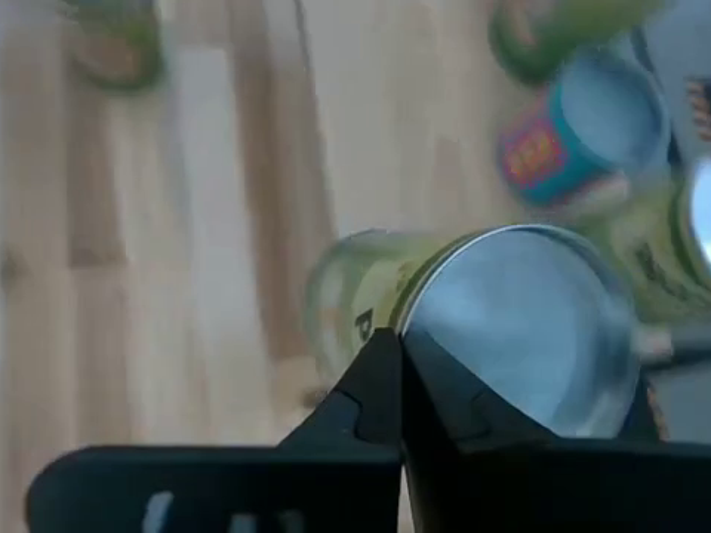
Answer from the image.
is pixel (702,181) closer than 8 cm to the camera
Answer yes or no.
No
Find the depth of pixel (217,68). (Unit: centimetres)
40.4 cm
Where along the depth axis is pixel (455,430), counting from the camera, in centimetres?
6.3 cm
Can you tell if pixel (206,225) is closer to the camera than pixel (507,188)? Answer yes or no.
No
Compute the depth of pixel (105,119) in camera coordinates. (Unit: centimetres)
36.6 cm
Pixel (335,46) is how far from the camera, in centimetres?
26.6 cm
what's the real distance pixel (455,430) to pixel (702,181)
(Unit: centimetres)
18.8 cm
